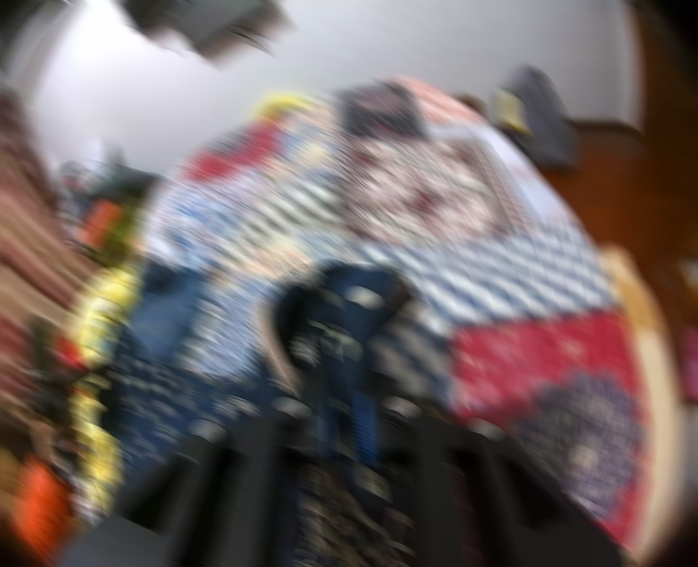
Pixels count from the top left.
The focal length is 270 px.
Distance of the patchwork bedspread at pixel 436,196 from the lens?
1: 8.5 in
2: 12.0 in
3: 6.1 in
2
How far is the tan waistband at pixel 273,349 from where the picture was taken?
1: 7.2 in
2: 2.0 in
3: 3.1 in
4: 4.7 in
4
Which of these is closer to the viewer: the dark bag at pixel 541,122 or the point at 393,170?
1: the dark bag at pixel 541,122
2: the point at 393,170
2
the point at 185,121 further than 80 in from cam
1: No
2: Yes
1
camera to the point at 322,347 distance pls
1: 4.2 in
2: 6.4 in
1
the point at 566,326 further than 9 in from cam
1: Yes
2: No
2
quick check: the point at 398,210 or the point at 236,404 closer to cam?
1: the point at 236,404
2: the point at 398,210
1
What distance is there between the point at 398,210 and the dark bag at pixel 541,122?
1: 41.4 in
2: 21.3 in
1
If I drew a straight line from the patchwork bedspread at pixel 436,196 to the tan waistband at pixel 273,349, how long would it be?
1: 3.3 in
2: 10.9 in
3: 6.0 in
2
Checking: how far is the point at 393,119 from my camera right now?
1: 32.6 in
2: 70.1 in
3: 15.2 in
3
